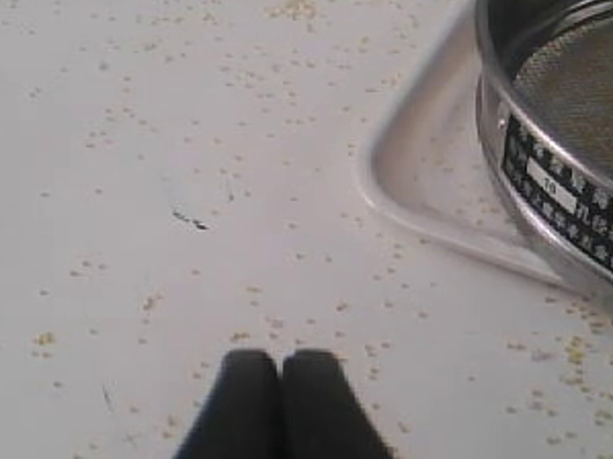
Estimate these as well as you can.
Can you tell me which is farther away, the point at (609, 33) or the point at (603, 296)?

the point at (609, 33)

Checking: how far is the point at (216, 203) from the point at (441, 31)? Answer in centimetres. A rough figure will do.

about 12 centimeters

From where this photo was taken, how far away is the point at (441, 31)? Answer in centimetres. A rough figure will do.

about 39 centimeters

Could you tell me how far apart the point at (609, 33) and the point at (609, 400) really are? Answer in centimetres. A rough figure will do.

about 16 centimeters

How long would a straight line from the point at (456, 175) to the point at (603, 296) be? Answer in centimetres. A rough figure will do.

about 7 centimeters

Could you estimate how far the point at (216, 203) is from the camera? Answer in centimetres. A rough figure will do.

about 33 centimeters

Camera distance of the point at (609, 400)? Answer in centimetres. A rough figure will do.

about 28 centimeters

